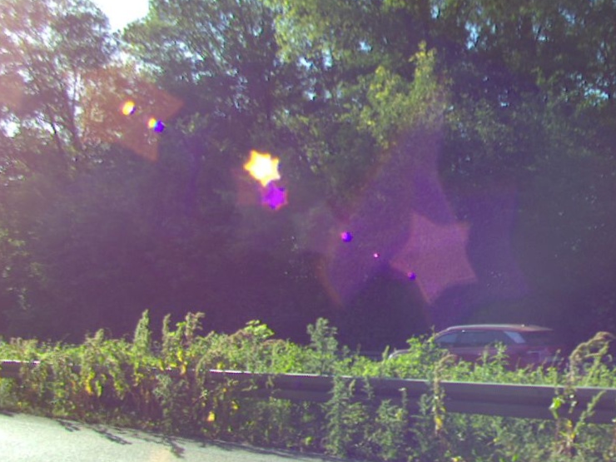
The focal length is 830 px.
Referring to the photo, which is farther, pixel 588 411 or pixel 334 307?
pixel 334 307

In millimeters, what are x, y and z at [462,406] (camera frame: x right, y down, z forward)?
(1444, 1604, 7635)

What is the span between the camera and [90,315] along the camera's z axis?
49321mm

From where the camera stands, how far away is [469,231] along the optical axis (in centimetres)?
2799

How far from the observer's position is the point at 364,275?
36.2 metres

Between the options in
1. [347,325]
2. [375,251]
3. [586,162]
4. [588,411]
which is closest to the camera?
[588,411]

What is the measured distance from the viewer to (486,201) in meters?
27.4

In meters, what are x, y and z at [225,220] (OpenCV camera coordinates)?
(-3.64, -0.45, 40.00)

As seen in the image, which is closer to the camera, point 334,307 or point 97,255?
point 334,307

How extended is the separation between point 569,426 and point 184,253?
3494 centimetres

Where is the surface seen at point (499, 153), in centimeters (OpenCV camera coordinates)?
(678, -272, 2918)

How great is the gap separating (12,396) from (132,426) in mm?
4531

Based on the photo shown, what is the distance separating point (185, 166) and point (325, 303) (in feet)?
41.2

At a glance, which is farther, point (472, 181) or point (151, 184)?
point (151, 184)

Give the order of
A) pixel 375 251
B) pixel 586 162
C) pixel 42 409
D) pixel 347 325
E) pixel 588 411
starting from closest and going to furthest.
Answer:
pixel 588 411
pixel 42 409
pixel 586 162
pixel 375 251
pixel 347 325

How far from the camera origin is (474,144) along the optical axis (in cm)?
2918

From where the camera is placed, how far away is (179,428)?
35.4 ft

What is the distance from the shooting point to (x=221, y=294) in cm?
4053

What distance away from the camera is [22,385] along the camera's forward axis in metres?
15.3

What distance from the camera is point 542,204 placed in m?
27.7

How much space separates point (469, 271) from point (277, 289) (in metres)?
10.2

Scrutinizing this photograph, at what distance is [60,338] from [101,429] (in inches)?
1583

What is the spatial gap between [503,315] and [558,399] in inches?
898
